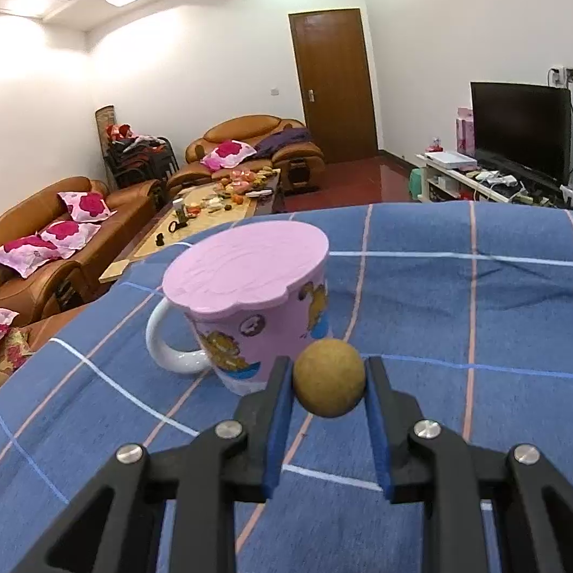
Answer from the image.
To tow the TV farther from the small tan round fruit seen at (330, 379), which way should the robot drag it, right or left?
right
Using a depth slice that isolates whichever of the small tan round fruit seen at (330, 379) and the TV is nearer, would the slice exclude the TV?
yes
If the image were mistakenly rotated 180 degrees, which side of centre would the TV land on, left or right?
left
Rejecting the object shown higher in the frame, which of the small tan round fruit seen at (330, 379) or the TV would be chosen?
the small tan round fruit
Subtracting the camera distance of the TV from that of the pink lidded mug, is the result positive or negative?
negative
